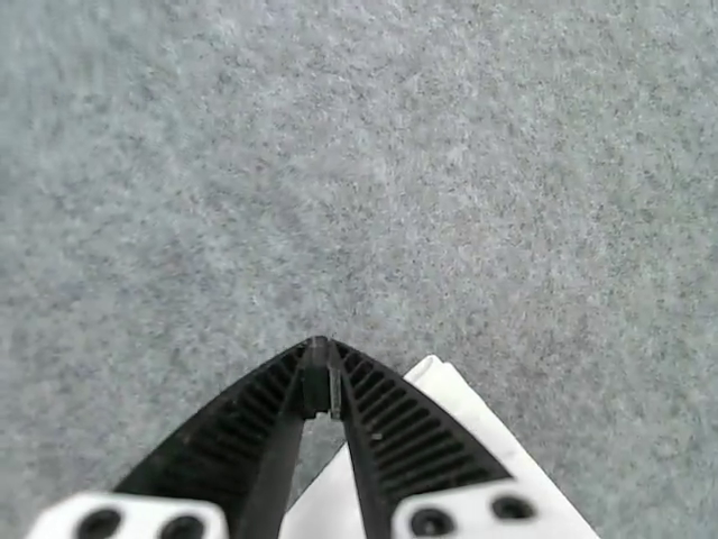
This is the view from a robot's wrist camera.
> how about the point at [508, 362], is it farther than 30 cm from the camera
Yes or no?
No
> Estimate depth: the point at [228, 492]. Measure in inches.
It's 3.2 in away.
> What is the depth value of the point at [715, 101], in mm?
About 219 mm from the camera.
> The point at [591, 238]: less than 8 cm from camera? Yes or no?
No
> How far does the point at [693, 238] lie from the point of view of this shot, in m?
0.202 m, roughly.
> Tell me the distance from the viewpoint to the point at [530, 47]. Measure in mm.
Roughly 198 mm.
